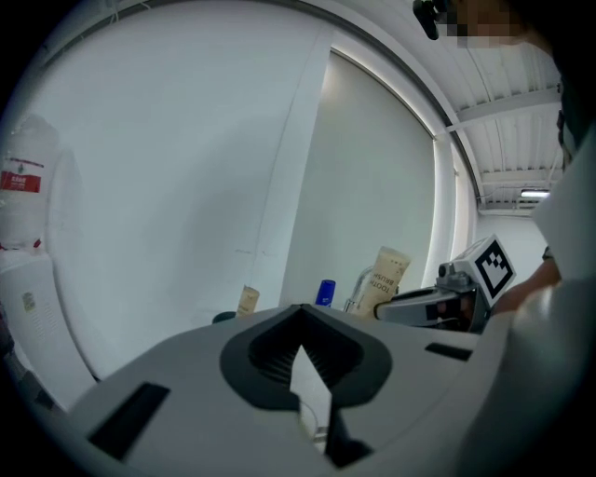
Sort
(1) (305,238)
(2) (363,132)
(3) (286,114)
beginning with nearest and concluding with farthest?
(3) (286,114) → (1) (305,238) → (2) (363,132)

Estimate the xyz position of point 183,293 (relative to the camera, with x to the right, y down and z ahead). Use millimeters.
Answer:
(-322, 156, 310)

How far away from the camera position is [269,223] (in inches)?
15.03

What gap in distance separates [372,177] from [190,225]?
2.836ft

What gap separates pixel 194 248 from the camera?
0.317 metres

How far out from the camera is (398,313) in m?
0.138

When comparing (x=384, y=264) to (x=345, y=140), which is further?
(x=345, y=140)

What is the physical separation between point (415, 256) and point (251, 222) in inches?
51.02

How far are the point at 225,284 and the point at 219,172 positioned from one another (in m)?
0.305

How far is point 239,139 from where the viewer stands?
1.082 feet

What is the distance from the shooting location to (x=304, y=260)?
1.948ft

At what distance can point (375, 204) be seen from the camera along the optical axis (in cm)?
72.9

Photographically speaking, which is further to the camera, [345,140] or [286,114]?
[345,140]

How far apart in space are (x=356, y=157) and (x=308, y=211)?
41.3 centimetres

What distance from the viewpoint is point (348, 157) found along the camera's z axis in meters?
0.636

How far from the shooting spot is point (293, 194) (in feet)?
1.295

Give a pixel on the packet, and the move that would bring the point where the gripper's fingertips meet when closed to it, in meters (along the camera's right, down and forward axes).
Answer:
(386, 279), offset (0.107, 0.001, 0.055)

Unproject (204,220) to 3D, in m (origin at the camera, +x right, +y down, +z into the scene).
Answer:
(-0.247, -0.047, 0.322)
